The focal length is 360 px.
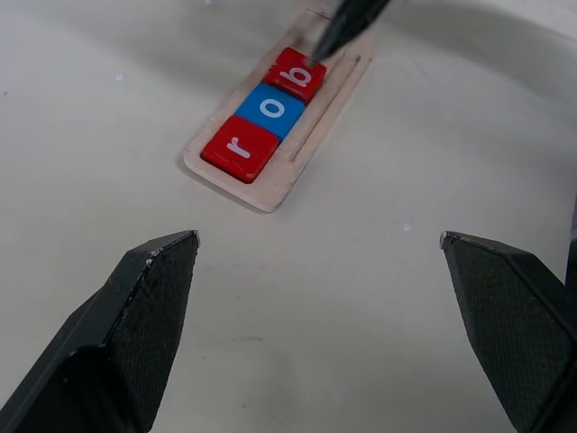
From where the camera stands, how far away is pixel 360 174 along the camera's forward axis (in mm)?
202

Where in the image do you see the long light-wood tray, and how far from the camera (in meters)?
(311, 149), 0.201 meters

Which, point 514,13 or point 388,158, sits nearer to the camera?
point 388,158

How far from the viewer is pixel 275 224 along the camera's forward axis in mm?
177

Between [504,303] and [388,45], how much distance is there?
232mm

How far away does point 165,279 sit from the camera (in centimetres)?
7.7

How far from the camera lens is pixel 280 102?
0.210 m

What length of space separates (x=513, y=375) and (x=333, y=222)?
0.120 meters

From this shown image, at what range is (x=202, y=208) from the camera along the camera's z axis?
6.91 inches

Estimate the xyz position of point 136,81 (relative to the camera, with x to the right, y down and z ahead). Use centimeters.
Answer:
(-8.9, -8.1, 20.8)

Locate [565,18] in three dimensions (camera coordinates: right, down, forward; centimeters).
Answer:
(25.0, -18.0, 31.5)

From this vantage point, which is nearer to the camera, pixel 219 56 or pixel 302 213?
pixel 302 213

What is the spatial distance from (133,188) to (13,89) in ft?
0.297

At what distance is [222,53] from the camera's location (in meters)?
0.230

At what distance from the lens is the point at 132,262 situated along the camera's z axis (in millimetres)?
72

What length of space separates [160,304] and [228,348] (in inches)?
3.18

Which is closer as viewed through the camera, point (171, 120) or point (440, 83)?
point (171, 120)

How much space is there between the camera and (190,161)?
186 millimetres
